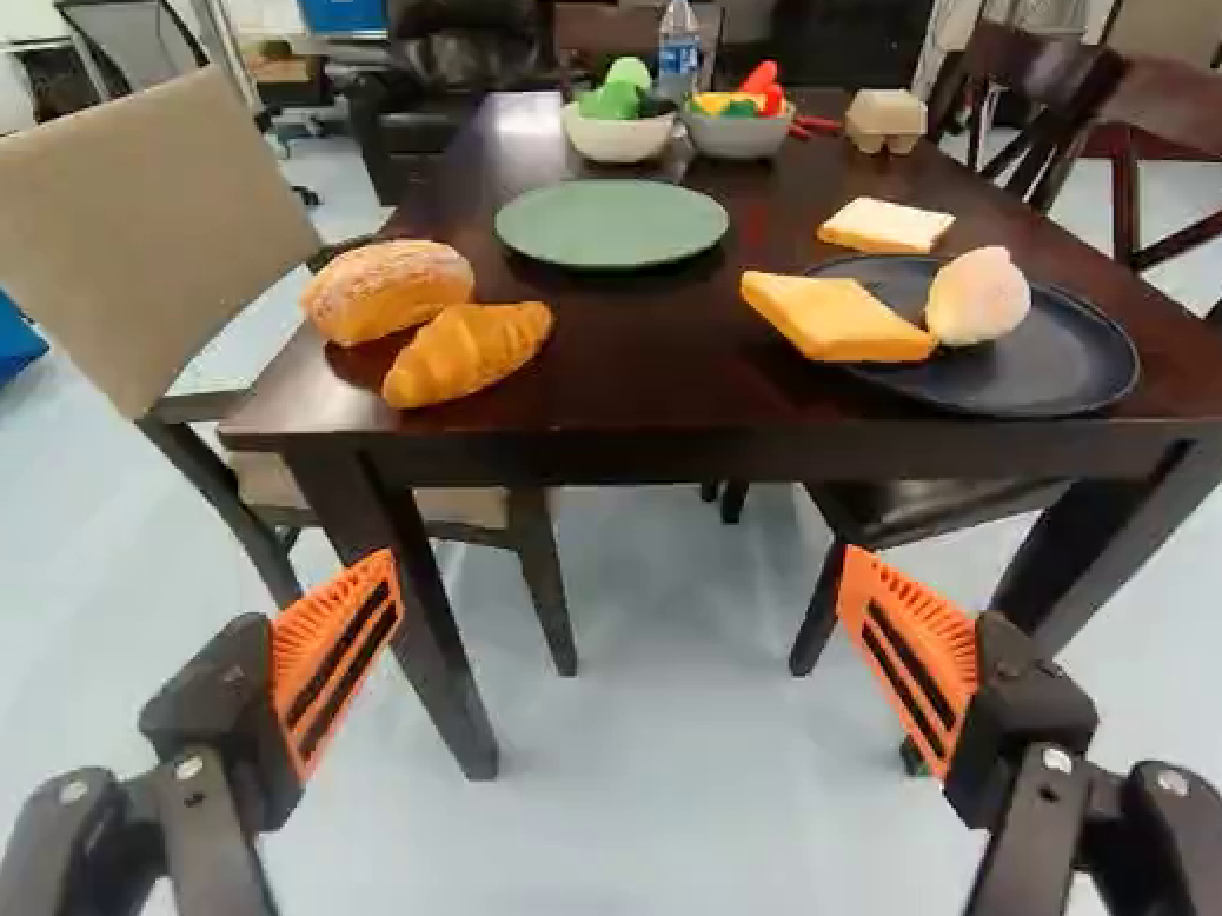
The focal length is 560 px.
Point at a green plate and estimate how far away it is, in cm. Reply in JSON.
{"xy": [615, 224], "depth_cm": 62.6}
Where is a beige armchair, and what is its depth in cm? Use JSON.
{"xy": [140, 220], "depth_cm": 64.2}
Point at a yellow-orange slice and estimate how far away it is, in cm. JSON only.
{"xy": [834, 316], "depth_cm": 41.5}
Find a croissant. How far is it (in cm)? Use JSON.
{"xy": [469, 354], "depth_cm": 38.7}
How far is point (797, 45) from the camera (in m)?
2.92
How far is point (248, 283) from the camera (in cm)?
78.7
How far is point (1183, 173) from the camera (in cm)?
325.3
